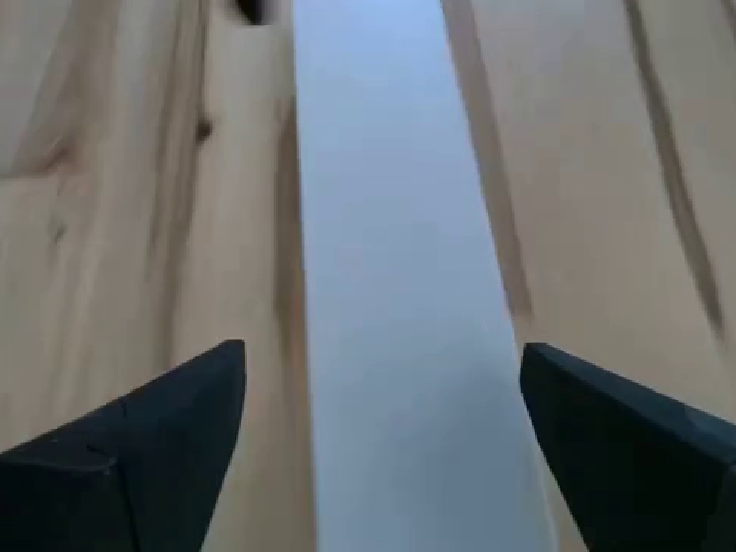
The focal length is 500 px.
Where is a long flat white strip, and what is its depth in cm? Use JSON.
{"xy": [384, 276], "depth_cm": 14.5}
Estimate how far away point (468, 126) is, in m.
0.165
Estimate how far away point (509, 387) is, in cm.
13.0
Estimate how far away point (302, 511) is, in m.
0.122
